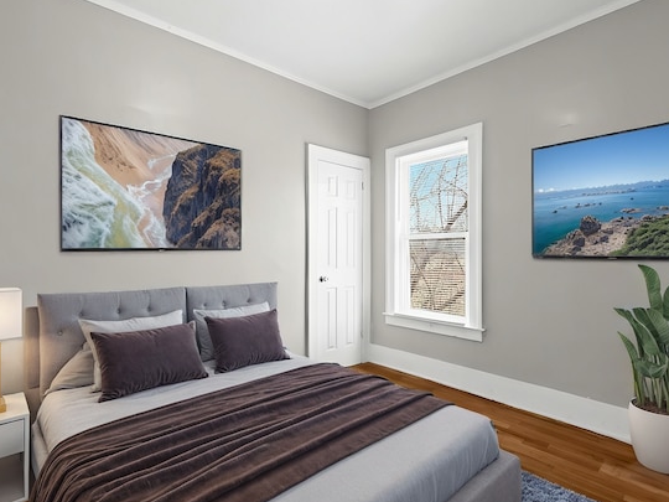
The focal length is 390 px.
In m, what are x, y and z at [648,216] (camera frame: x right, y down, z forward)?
(1.99, -0.22, 2.50)

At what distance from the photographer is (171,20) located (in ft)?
9.10

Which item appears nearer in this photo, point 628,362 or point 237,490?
point 237,490

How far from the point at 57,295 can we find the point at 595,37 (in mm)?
3905

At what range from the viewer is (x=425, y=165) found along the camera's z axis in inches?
155

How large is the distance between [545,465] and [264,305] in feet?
6.94

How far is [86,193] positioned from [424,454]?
247cm

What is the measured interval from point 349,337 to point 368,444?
2.61 metres

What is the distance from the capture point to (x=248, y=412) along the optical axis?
1.78m

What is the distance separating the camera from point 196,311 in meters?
2.76

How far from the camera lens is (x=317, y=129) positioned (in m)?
3.88

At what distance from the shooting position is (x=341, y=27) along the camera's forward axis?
2.87 metres

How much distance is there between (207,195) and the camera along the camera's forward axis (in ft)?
10.0

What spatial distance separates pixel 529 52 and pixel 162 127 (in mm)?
2871

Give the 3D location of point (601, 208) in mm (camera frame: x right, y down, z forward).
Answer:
(1835, -289, 2709)

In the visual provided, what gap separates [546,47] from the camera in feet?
9.76

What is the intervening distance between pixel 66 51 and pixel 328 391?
2606 millimetres

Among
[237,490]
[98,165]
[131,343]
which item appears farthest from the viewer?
[98,165]

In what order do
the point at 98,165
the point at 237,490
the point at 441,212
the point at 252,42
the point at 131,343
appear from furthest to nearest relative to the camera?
the point at 441,212
the point at 252,42
the point at 98,165
the point at 131,343
the point at 237,490

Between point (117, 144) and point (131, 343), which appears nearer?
point (131, 343)

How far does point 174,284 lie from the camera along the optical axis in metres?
2.90

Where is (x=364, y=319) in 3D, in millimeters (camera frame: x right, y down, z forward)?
(334, 756, 4335)

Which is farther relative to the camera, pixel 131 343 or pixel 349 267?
pixel 349 267
